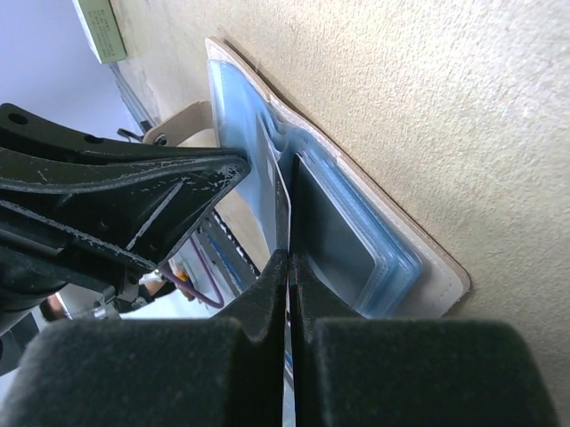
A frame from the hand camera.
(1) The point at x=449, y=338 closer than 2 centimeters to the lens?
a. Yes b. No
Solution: b.
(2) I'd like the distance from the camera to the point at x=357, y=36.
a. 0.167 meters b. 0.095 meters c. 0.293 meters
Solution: b.
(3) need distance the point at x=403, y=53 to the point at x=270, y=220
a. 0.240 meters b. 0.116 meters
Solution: b.
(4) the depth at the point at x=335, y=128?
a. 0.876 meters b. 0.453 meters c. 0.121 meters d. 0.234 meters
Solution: c.
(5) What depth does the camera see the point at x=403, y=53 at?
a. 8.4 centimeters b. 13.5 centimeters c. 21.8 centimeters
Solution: a.
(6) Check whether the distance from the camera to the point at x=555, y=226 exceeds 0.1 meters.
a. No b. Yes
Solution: a.
